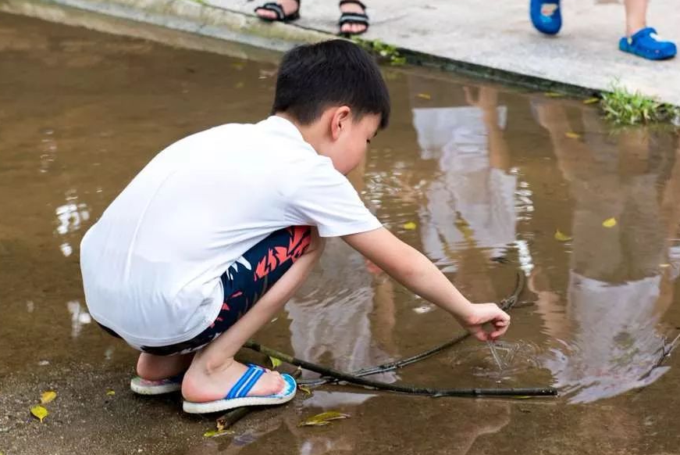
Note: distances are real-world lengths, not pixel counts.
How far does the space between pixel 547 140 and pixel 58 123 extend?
6.68ft

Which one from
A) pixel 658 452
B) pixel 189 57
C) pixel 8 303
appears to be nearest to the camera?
pixel 658 452

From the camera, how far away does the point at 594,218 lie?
6.93 m

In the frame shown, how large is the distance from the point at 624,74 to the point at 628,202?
2102 mm

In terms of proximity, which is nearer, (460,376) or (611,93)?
(460,376)

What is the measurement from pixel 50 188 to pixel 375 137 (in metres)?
1.45

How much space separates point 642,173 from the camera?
7638mm

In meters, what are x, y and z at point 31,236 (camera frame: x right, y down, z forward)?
(-0.99, 0.03, 6.72)

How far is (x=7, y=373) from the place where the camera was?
5.31 meters

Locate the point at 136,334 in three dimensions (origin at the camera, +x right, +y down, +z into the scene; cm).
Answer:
(-46, 24, 475)

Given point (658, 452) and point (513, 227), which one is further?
point (513, 227)

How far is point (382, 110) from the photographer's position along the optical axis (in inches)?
196

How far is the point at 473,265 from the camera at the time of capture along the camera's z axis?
6392mm

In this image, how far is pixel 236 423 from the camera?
496cm

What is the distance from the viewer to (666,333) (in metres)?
5.59

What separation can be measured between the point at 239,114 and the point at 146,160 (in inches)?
39.4

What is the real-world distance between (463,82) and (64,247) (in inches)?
130

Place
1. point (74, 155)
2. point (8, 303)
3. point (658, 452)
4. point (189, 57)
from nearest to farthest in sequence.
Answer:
point (658, 452) → point (8, 303) → point (74, 155) → point (189, 57)

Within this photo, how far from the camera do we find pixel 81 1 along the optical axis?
1232 centimetres

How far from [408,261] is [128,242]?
0.64 meters

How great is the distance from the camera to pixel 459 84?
9.43 m

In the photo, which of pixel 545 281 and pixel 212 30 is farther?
pixel 212 30

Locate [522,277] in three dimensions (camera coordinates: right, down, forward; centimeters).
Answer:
(54, 15, 623)
